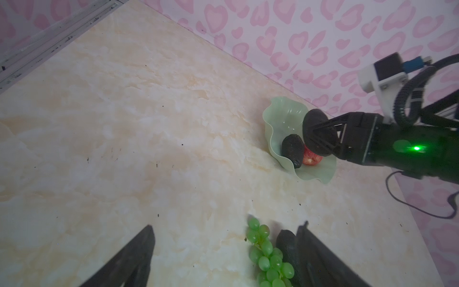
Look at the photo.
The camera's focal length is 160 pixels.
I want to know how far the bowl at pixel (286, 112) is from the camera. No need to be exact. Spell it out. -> forty-five centimetres
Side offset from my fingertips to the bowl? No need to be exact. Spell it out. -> right by eighteen centimetres
